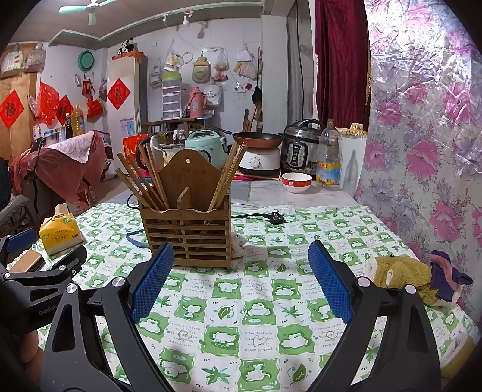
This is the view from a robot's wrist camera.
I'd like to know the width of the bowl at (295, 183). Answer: I'd put it at 0.11 metres.
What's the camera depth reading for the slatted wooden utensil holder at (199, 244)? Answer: It's 0.28 metres away.
